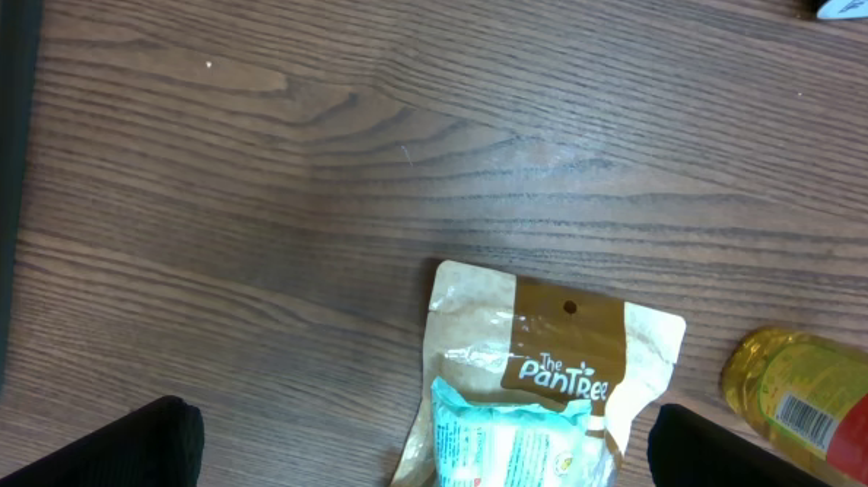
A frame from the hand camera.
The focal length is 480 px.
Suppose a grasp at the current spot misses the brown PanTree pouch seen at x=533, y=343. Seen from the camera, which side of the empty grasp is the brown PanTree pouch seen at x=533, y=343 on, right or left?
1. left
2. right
2.
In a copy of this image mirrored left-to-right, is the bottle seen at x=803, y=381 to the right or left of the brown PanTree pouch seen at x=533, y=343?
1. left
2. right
1.
